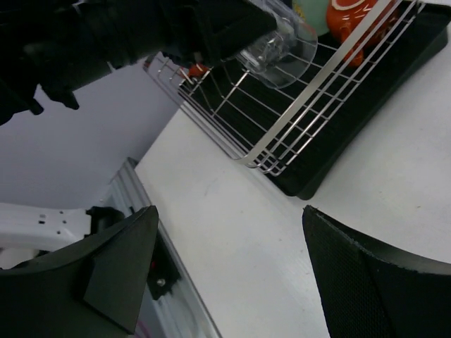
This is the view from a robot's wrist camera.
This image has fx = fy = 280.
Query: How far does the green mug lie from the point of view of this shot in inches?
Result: 15.1 inches.
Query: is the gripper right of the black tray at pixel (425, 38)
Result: No.
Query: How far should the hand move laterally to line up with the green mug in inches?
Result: Right: 4.5 inches.
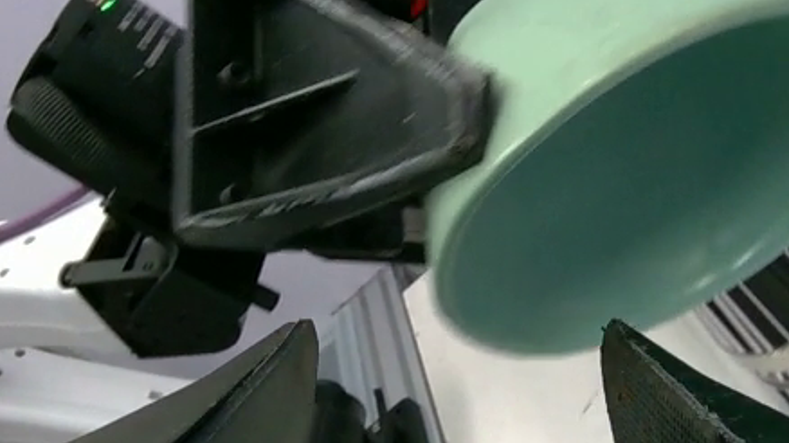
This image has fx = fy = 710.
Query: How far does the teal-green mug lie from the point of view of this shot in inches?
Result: 6.4 inches.
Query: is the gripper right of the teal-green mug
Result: No.
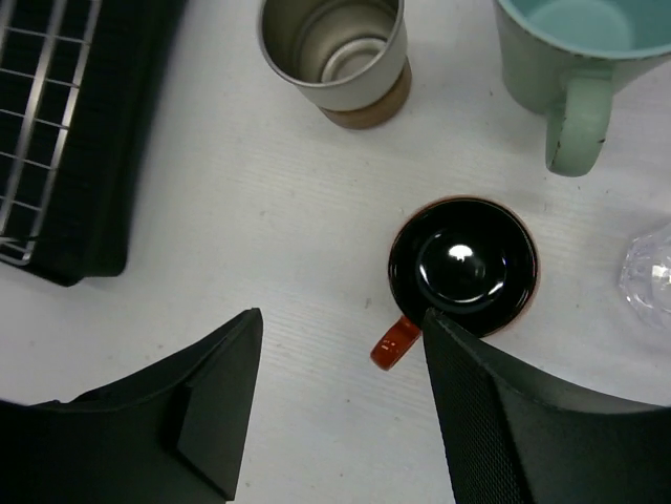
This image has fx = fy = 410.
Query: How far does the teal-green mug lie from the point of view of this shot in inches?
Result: 6.0 inches.
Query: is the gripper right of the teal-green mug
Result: No.
